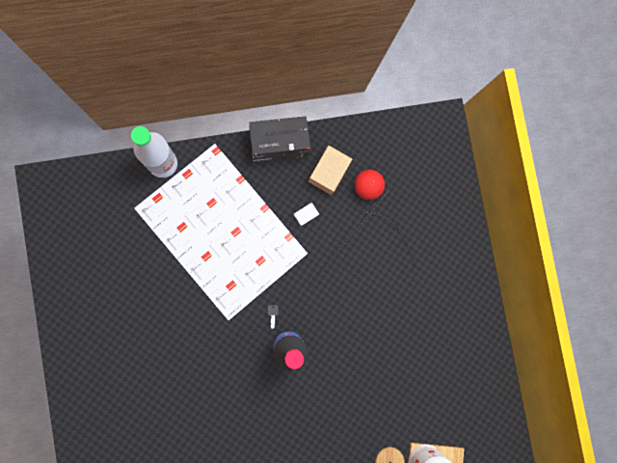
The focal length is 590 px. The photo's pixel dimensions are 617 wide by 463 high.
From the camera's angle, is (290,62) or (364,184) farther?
(290,62)

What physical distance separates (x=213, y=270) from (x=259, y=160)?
0.802 feet

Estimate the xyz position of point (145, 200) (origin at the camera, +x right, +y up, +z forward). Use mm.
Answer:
(-333, 64, 1195)

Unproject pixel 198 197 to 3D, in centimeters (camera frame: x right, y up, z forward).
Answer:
(-22.7, 7.0, 120.5)

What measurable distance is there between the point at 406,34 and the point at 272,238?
1.35 m

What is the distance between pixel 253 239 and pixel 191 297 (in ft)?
0.56

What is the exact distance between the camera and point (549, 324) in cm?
114.6

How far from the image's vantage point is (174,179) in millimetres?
1204

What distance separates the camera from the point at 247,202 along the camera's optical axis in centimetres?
121.3

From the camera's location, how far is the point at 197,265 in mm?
1193

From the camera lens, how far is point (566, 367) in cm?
111.4

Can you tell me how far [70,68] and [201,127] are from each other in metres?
0.65

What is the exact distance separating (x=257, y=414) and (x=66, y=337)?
0.41 metres

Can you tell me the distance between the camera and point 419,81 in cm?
222.3

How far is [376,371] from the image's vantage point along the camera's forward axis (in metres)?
1.21

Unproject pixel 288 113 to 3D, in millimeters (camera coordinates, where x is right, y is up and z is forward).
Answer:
(-73, 437, 2168)

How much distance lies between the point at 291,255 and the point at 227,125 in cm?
106.2

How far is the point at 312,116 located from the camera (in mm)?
2175

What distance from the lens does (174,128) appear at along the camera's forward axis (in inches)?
83.72
